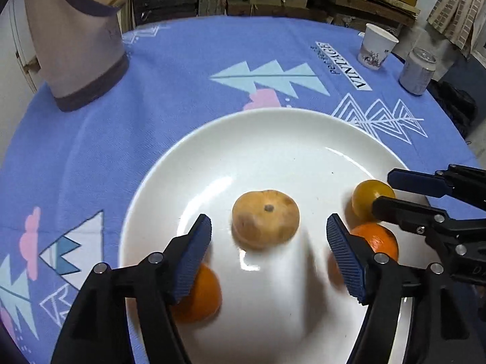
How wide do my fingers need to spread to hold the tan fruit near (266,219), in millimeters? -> 44
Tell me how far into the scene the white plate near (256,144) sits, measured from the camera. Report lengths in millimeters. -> 182
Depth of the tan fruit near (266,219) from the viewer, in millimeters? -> 122
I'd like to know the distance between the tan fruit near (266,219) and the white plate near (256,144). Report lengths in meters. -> 0.080
